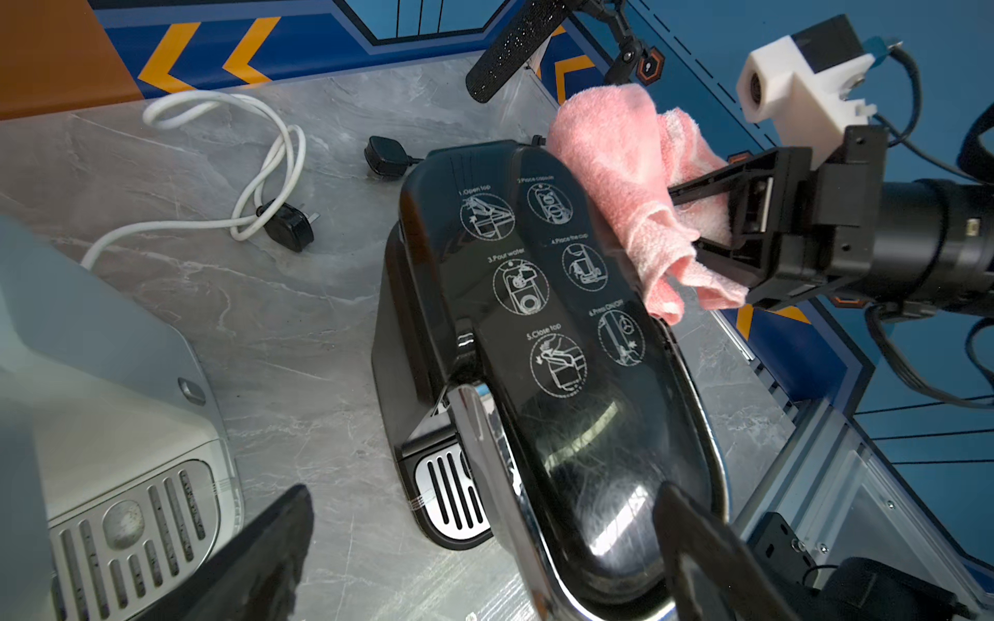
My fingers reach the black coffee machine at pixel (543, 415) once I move 20 millimetres to the right, 3 millimetres up and 28 millimetres forward.
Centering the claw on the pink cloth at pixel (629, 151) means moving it 81 millimetres to the right and 72 millimetres up.
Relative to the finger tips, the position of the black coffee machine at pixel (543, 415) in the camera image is higher.
